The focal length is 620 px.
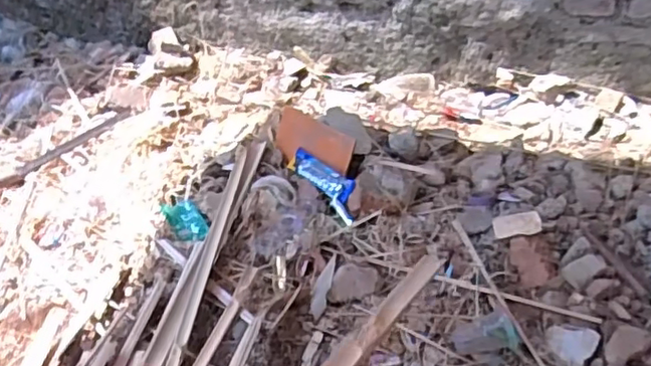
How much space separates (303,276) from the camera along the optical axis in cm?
104.7

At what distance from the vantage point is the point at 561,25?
134.8 cm

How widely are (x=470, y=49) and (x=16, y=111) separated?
1.073m

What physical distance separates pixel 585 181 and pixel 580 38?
368mm

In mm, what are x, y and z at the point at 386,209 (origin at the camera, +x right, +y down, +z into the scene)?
(110, 48, 1116)

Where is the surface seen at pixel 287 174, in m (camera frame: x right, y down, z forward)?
(-0.073, -0.017, 1.202)

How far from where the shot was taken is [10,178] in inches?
49.19

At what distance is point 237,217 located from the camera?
3.655 ft

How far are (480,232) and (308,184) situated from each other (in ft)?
1.068

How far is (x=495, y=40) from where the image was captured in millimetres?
1393

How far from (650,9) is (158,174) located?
3.496ft

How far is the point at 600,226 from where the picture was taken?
111.8 cm

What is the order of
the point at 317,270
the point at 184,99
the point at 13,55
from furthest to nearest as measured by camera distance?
the point at 13,55, the point at 184,99, the point at 317,270

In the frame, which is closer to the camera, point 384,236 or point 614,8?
point 384,236

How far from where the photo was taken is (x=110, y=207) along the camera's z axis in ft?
3.872

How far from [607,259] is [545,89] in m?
0.479

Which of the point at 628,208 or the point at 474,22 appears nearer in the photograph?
the point at 628,208

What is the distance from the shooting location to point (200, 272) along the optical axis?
3.332 ft

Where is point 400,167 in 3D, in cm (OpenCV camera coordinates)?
(14.1, -2.9, 116.6)

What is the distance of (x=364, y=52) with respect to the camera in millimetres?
1525

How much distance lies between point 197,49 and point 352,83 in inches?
18.03

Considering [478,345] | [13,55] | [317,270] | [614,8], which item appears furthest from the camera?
[13,55]

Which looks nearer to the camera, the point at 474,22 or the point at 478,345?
the point at 478,345
